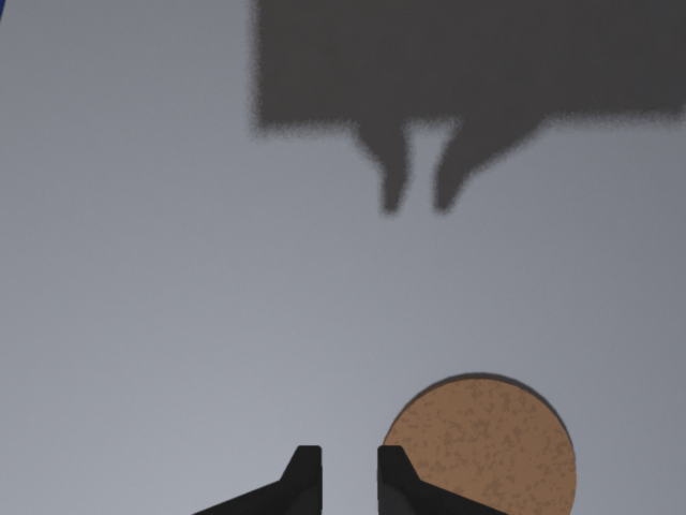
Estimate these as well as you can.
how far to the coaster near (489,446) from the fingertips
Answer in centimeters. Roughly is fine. About 14 cm.
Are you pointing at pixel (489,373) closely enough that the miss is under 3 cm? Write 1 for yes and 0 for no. 0
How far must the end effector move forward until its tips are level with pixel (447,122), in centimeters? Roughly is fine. Pixel (447,122): 12 cm.
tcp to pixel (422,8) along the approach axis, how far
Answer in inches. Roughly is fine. That'd be 5 in.
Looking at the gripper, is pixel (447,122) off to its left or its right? Pixel (447,122)? right.
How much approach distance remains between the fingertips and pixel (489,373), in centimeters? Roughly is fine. About 12 cm, forward only.
